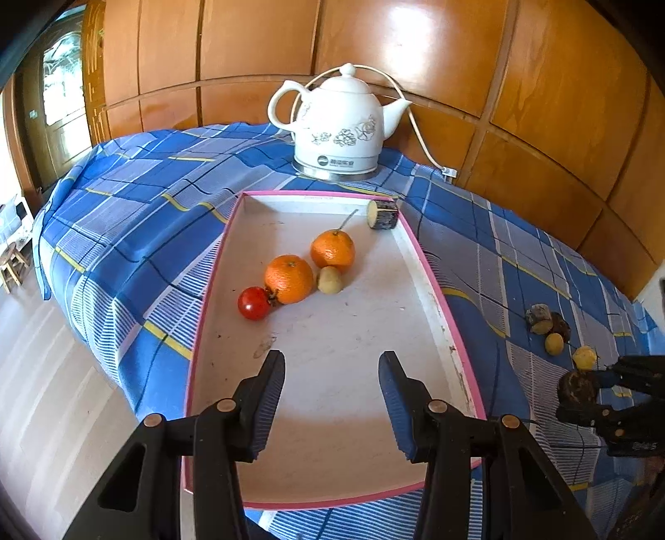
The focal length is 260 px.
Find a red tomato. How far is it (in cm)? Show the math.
Pixel: (252, 300)
Opposite edges: (249, 288), (257, 320)
Span in pixels = √((257 − 249)² + (320 − 288)²) = 33 px
True span ≈ 2.5 cm
Distance = focal length × true span / span in pixels = 260 × 2.5 / 33 = 19.7 cm
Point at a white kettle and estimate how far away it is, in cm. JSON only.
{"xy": [340, 128], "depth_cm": 31.6}
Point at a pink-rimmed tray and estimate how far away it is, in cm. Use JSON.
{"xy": [331, 450], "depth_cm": 13.9}
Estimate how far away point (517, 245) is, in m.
0.35
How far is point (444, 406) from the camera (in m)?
0.07
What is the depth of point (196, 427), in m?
0.06
